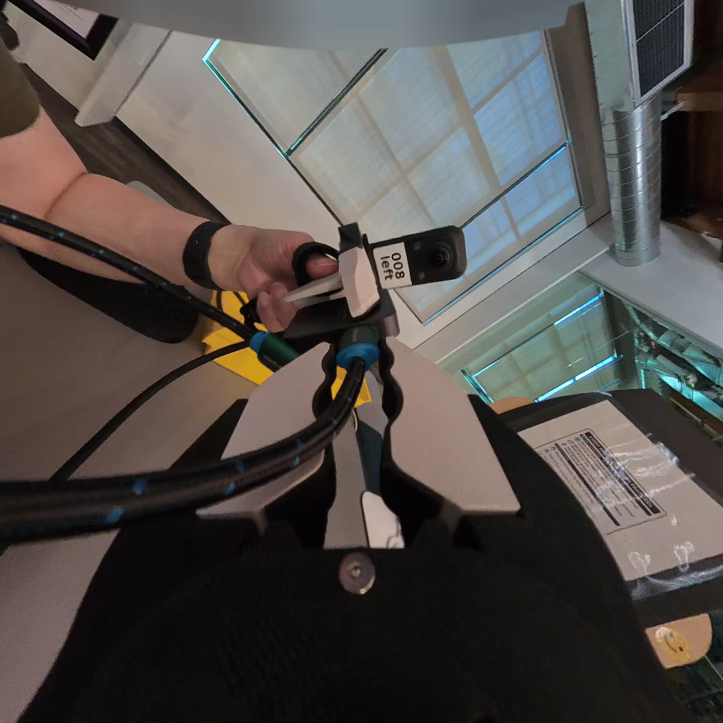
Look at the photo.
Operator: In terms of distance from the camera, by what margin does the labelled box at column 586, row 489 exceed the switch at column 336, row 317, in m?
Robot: Depth difference is 0.24m.
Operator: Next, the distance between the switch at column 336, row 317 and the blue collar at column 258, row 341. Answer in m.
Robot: The distance is about 0.04m.
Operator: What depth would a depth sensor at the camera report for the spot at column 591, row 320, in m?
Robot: It's 4.29m away.
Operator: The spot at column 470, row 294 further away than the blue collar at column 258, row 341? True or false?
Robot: True
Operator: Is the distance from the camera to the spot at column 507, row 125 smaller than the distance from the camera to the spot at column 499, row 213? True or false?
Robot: True
